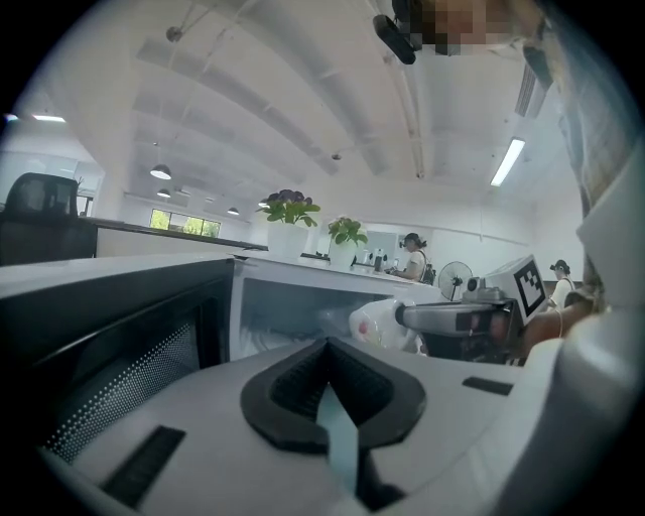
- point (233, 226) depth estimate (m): 4.9
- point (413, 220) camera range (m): 3.2
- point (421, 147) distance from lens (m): 2.2
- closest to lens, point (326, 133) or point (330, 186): point (326, 133)
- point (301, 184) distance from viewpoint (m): 4.9
